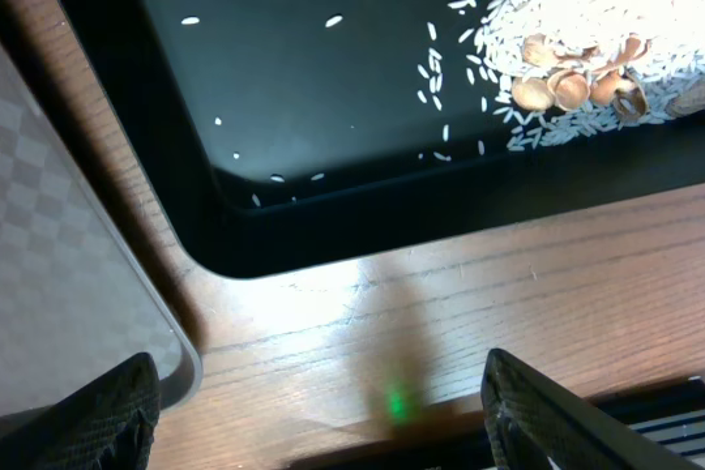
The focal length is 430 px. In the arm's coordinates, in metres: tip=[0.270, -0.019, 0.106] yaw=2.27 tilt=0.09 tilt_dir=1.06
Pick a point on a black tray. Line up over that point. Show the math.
Black tray: at (308, 86)
Where the gripper would land: (305, 183)
Gap right in the picture ~ 0.002 m
Gap up in the picture ~ 0.044 m
Picture right, in the arm's axes = (cos(yaw), sin(yaw)) = (cos(2.27), sin(2.27)) = (-0.644, 0.765)
Picture up, in the arm's axes = (-sin(yaw), cos(yaw)) = (-0.765, -0.644)
Move = gap right * picture right + gap up * picture up = 0.002 * (-0.644, 0.765) + 0.044 * (-0.765, -0.644) = (-0.035, -0.027) m
Goal = tip + move = (0.270, -0.019) + (-0.035, -0.027) = (0.235, -0.046) m
Length of the move = sqrt((-0.035)**2 + (-0.027)**2) = 0.044 m
Lined up before the move (within 0.02 m)? 0.044 >= 0.02, so no
